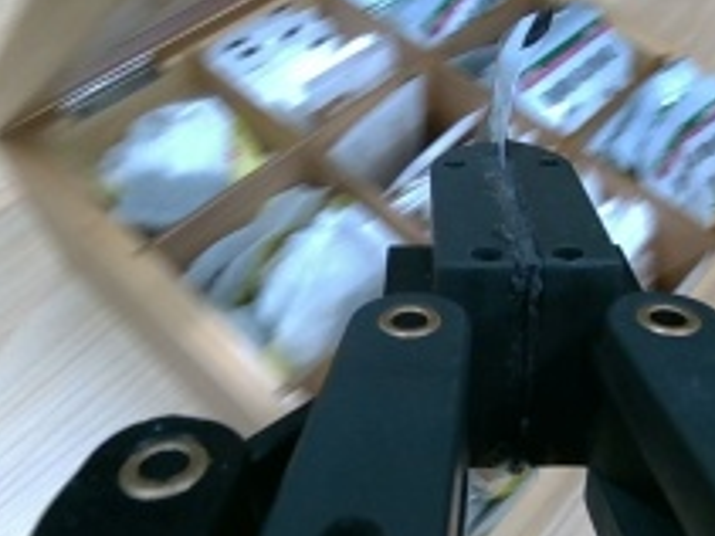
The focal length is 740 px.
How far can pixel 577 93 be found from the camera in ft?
0.95

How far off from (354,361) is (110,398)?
9.81 inches

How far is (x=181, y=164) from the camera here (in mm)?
283

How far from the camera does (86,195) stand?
10.26 inches

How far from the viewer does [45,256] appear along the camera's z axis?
0.34 m

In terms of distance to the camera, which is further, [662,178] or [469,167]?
[662,178]

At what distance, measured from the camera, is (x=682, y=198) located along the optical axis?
26.1cm

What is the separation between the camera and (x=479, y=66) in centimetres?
31.2

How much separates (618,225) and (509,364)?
0.596 ft

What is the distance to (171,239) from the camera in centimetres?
24.9

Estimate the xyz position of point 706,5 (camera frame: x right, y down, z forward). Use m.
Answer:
(0.218, -0.164, 0.429)

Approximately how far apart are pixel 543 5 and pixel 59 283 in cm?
24.5

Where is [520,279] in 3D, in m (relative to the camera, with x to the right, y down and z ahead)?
(0.019, 0.001, 0.085)

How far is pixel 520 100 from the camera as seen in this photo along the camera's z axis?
0.937ft

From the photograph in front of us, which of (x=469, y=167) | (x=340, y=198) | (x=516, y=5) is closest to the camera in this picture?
(x=469, y=167)

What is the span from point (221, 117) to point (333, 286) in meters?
0.09

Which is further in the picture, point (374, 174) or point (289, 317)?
point (374, 174)

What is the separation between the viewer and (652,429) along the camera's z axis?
6.3cm

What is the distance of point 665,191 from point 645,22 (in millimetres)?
210

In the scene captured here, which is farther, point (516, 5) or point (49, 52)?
point (516, 5)

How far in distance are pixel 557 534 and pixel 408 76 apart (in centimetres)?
18.2

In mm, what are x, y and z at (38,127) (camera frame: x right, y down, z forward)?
(-114, -51, 278)

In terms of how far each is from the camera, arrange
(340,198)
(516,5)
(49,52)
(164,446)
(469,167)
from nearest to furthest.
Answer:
(164,446) < (469,167) < (49,52) < (340,198) < (516,5)
